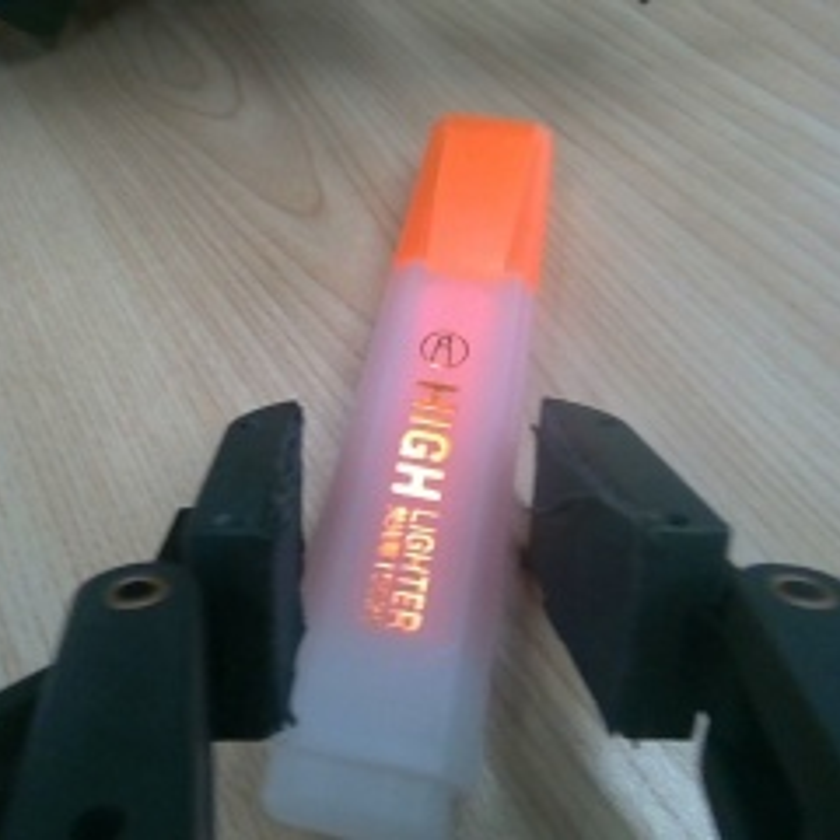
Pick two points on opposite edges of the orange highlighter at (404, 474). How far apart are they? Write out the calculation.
True span ≈ 2.2 cm
Edge pixels: (340, 462), (512, 494)
Span in pixels = √((512 − 340)² + (494 − 462)²) = 175 px
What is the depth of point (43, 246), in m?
0.146
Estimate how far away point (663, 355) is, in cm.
12.7
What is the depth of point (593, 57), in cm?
17.2
